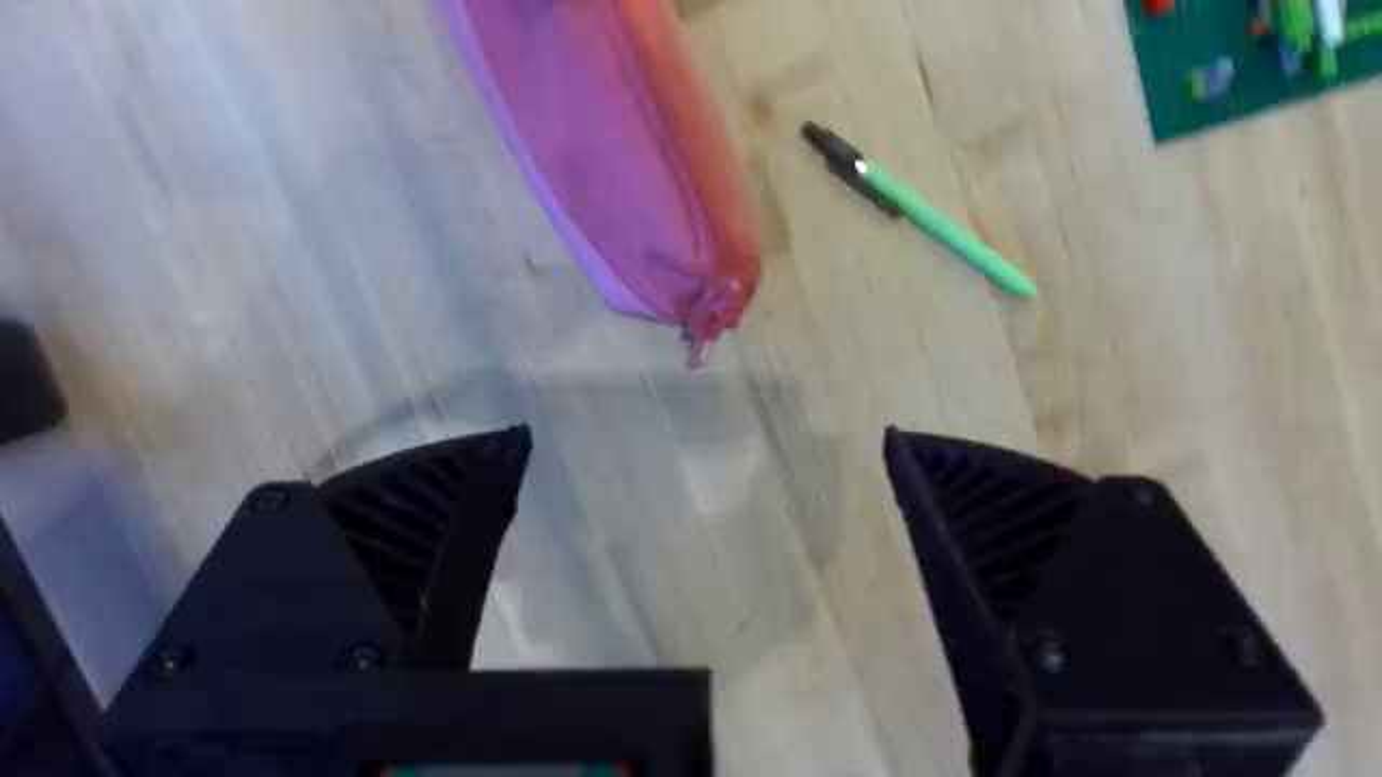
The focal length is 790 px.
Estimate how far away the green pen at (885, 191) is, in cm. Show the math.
Real span: about 14.4 cm
Edge pixels: (803, 131), (1031, 297)
Span in pixels = sqrt((1031 - 803)^2 + (297 - 131)^2) = 282 px
Distance from the camera = focal length * real span / span in pixels = 790 * 14.4 / 282 = 40.3 cm
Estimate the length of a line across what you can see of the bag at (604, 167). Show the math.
Real span: about 8.2 cm
Edge pixels: (541, 196), (720, 115)
Span in pixels = sqrt((720 - 541)^2 + (196 - 115)^2) = 196 px
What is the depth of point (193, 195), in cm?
33.1
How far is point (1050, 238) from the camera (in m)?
0.41
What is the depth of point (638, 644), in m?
0.38
